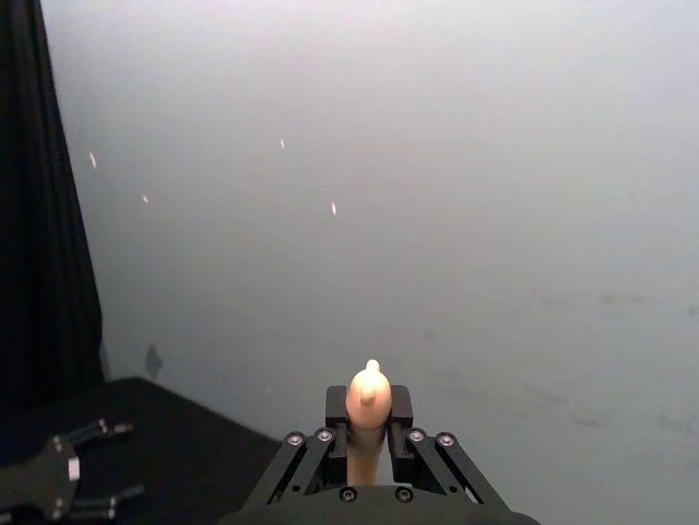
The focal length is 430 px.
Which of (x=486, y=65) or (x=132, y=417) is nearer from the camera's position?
(x=486, y=65)

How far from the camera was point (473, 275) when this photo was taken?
436mm

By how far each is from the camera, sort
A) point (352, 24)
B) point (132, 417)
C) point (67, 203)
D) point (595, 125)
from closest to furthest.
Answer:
1. point (595, 125)
2. point (352, 24)
3. point (132, 417)
4. point (67, 203)

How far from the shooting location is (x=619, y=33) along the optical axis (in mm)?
329

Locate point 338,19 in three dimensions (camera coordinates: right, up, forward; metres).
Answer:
(-0.010, 0.271, 0.475)

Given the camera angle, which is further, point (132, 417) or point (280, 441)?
point (132, 417)

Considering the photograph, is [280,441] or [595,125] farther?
[280,441]

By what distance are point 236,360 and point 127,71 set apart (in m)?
0.528

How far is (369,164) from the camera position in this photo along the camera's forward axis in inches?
19.08

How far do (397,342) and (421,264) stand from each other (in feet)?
0.335

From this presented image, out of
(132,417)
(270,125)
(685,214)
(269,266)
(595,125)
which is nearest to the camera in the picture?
(685,214)

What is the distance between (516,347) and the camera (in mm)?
422

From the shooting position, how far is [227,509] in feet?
1.710

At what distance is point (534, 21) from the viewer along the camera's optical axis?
0.361 meters

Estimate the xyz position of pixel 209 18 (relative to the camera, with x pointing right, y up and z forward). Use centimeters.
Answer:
(-19.2, 34.1, 59.5)

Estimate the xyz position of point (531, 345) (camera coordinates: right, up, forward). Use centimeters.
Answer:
(17.7, -7.9, 41.3)

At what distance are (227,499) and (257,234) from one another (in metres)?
0.347

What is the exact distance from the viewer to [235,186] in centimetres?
62.5

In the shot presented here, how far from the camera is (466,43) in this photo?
398 mm

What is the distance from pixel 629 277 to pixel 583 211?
6.5cm

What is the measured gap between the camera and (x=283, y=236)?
58.6cm

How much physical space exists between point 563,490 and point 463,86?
0.404 meters

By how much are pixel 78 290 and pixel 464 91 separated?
0.894m
